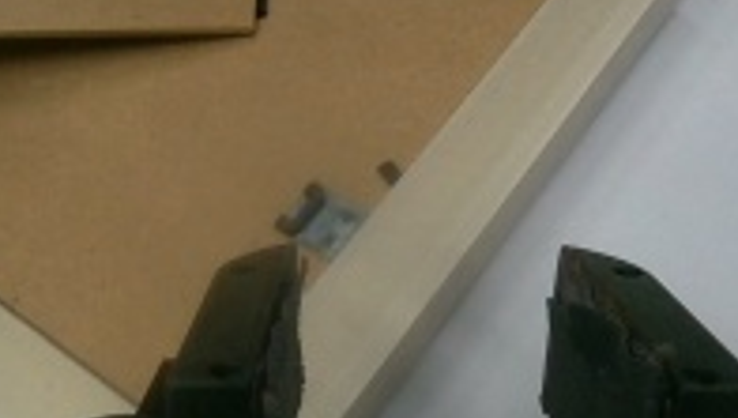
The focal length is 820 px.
Between pixel <649, 201> and pixel <122, 321>, the one more in the foreground is pixel <122, 321>.
Between pixel <96, 288> and pixel <611, 88>, the one more in the foreground is pixel <96, 288>.
From pixel <611, 88> to pixel <96, 288> it is 135 mm.
By my estimate, pixel <645, 20> is 213 mm from the camera.
Between pixel <724, 156> and pixel <333, 152>, the distance is 97 mm.
